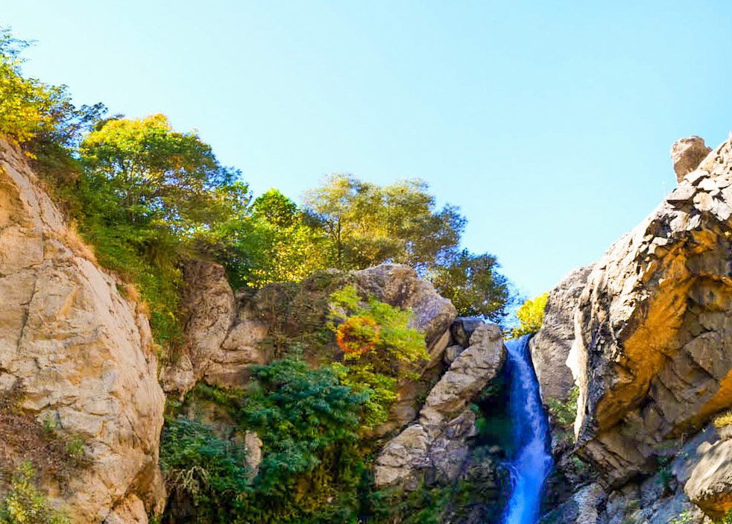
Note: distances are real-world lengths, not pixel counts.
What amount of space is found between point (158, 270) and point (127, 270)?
1.62 meters

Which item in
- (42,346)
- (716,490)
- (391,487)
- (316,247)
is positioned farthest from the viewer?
(316,247)

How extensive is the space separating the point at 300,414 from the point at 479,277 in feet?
61.6

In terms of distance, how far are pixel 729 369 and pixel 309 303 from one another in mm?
12390

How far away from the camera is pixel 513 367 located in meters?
30.9

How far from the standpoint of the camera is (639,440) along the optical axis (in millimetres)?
23634

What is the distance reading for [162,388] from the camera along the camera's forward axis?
85.7 ft

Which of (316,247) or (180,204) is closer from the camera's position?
(180,204)

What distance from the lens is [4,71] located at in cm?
2307

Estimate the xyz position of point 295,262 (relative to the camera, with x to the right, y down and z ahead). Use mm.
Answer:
(-2524, 40, 36943)

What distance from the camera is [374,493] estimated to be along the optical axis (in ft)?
86.2

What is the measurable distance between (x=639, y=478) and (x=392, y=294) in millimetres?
10187

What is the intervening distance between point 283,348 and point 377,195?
1605cm

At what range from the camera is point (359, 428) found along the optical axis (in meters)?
26.9

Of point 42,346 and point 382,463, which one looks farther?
point 382,463

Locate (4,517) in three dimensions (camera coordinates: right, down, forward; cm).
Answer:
(-676, 480, 1902)

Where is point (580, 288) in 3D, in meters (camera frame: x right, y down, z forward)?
(7.19, 0.87, 33.29)

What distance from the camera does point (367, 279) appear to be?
1221 inches

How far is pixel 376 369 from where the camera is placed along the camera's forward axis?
94.9 feet

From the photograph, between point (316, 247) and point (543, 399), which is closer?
point (543, 399)

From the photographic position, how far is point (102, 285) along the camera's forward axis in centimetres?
2435

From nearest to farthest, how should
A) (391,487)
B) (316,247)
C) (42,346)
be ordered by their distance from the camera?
(42,346) → (391,487) → (316,247)

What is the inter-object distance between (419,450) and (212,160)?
10.3 m
